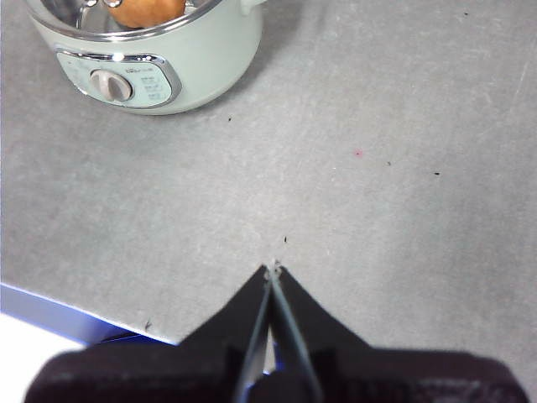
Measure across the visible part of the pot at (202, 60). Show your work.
Actual size ≈ 20.6 cm
Opposite edges: (56, 57), (253, 57)
Apparent size = 253 - 56 = 197 px
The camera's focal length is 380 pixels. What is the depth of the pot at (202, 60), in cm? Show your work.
Distance from the camera = focal length * actual size / apparent size = 380 * 20.6 / 197 = 39.7 cm
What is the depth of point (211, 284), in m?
0.392
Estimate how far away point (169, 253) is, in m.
0.404
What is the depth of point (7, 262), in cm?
40.4
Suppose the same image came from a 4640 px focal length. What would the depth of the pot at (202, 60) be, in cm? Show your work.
Distance from the camera = focal length * actual size / apparent size = 4640 * 20.6 / 197 = 485.2 cm
